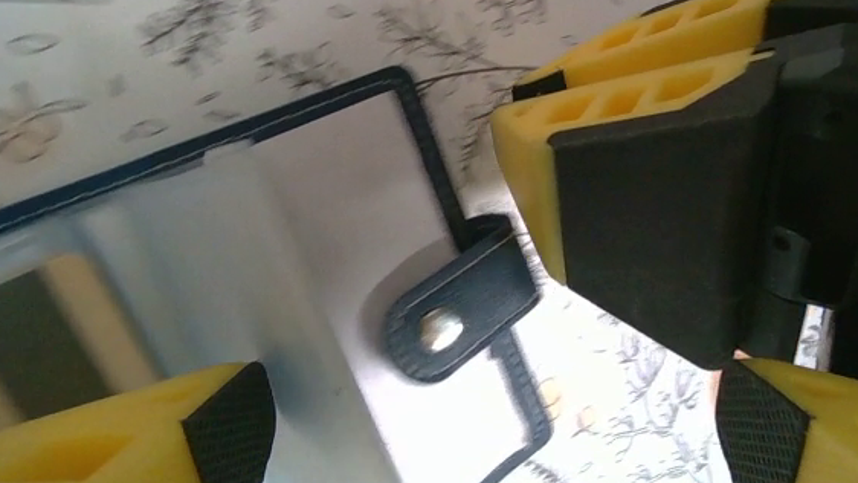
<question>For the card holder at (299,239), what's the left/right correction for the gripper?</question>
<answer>3.8cm to the left</answer>
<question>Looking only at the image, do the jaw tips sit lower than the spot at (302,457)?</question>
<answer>no</answer>
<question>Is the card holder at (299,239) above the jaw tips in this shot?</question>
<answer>yes</answer>
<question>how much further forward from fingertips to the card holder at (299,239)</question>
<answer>2.8cm</answer>
